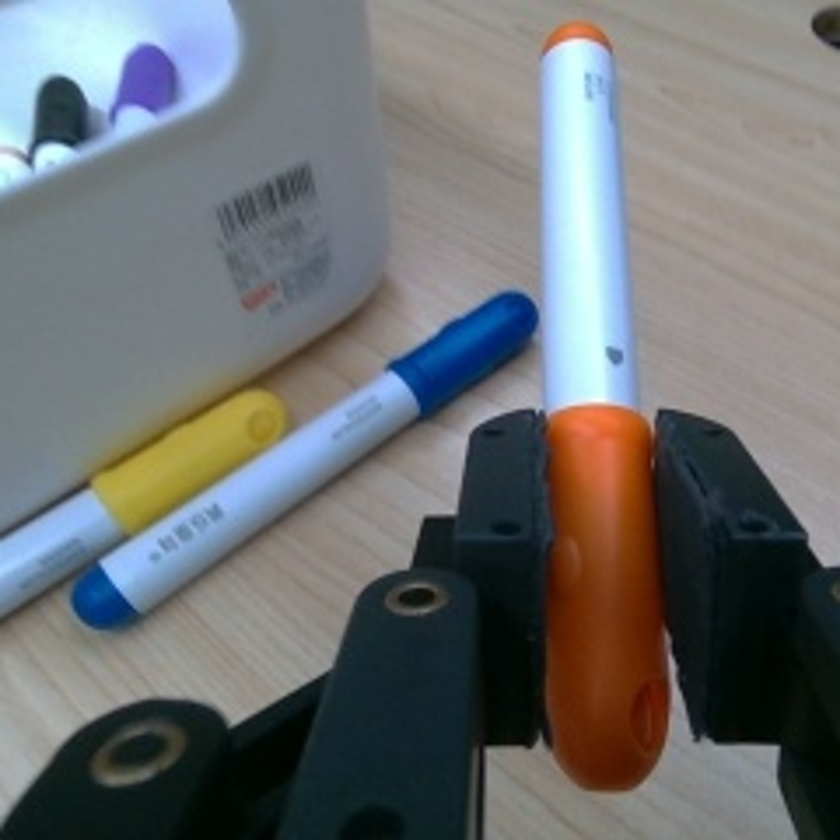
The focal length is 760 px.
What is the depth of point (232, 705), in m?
0.163
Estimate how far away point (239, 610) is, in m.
0.176
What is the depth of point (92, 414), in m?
0.169
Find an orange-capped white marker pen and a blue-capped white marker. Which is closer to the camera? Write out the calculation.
Orange-capped white marker pen: at (603, 610), depth ≈ 8.8 cm
Blue-capped white marker: at (173, 551), depth ≈ 16.9 cm
Comparison: 8.8 < 16.9
Closer to the camera: orange-capped white marker pen
